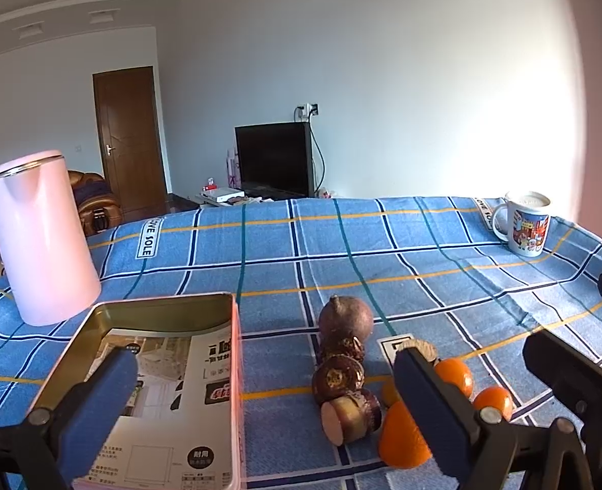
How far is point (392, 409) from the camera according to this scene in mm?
167

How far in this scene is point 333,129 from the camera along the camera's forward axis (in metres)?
1.739

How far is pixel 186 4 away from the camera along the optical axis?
2.577 meters

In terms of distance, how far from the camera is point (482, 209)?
543mm

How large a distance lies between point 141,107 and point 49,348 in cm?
448.0

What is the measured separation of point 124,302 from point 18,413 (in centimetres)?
16.5

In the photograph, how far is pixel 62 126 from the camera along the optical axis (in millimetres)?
2959

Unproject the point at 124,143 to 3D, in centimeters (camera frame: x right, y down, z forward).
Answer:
(-242.4, -146.1, 367.5)

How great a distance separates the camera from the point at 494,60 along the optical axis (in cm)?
93.6

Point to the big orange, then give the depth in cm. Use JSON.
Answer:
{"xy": [402, 436], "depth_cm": 14.9}

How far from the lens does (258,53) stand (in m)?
2.001

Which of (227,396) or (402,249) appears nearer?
(227,396)

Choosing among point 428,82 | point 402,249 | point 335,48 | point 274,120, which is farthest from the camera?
point 274,120

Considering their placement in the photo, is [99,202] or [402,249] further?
[99,202]

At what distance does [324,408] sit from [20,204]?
1.252 ft

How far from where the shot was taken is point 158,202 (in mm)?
4260

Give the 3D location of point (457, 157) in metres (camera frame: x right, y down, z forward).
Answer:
(0.714, -0.395, 1.235)

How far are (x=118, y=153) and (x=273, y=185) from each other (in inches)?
117.33
